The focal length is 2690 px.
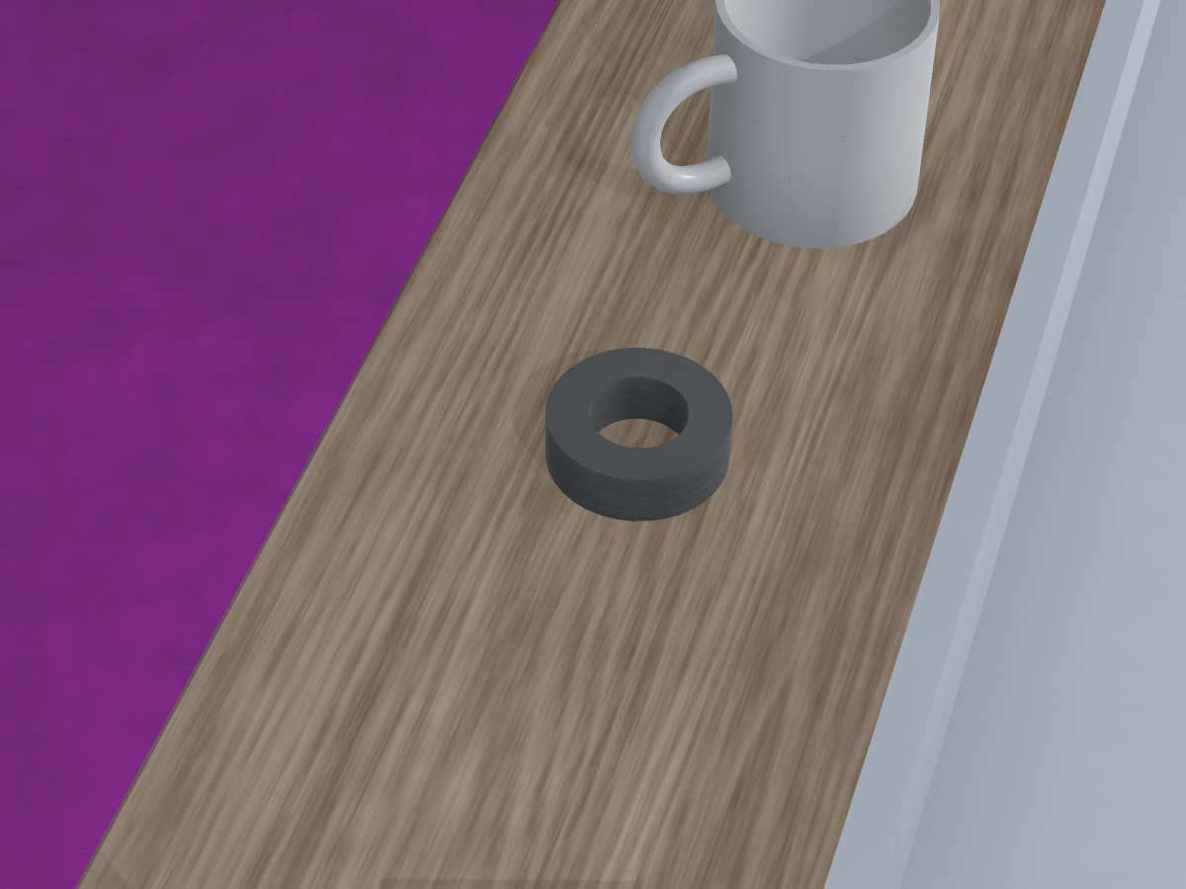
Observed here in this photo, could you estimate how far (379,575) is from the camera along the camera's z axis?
83.5 centimetres

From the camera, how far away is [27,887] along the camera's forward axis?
5.666 feet

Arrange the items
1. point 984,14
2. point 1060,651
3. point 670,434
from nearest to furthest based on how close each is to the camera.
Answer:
point 1060,651 < point 670,434 < point 984,14

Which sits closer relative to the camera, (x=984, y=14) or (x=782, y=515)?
(x=782, y=515)

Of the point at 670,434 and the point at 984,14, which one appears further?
the point at 984,14

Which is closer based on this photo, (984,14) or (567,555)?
(567,555)

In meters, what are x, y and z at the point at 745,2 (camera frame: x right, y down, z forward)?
(0.054, -0.155, 0.944)

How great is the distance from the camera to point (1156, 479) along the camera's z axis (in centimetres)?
86.4

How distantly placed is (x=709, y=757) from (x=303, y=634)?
5.12 inches

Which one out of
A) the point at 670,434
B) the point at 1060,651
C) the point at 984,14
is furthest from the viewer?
the point at 984,14

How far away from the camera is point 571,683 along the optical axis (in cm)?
80.6

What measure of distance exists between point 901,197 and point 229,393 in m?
1.163

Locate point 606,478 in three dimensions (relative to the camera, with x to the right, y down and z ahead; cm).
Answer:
(0.4, 1.1, 84.1)

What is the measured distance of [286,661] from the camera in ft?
2.661

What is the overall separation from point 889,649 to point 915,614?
3.56 inches

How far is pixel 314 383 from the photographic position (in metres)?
2.051

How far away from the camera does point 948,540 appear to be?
0.747m

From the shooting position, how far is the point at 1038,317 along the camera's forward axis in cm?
81.1

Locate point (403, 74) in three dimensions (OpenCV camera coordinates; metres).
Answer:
(-0.163, -0.318, 2.317)

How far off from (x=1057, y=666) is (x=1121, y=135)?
25.7 cm

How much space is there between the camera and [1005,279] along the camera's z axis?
3.065 feet

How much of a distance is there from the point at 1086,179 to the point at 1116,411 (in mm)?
80

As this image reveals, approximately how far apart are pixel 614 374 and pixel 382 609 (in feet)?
0.367
